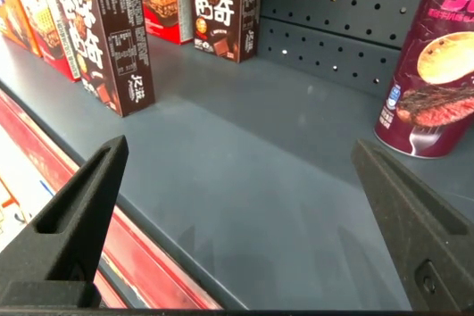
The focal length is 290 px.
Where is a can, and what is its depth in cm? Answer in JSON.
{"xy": [451, 71], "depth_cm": 23.2}
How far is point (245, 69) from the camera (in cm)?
43.6
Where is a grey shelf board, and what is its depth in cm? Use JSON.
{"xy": [243, 195], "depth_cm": 25.2}
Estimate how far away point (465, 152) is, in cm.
30.0
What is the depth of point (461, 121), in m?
0.25
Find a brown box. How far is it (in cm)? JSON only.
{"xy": [225, 12], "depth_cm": 41.7}
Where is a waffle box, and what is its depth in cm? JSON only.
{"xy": [103, 18], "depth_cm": 26.5}
